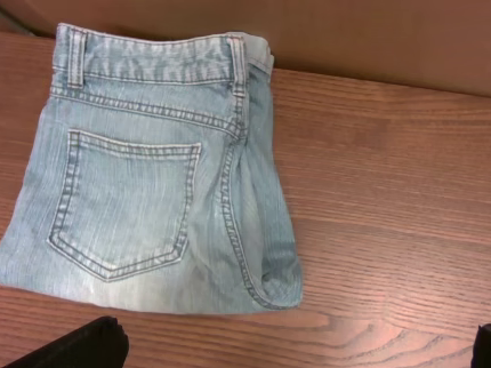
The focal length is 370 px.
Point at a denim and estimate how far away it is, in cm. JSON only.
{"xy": [150, 230], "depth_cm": 33.4}
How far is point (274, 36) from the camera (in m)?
0.37
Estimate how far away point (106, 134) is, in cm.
34.4
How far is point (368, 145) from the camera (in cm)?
38.9
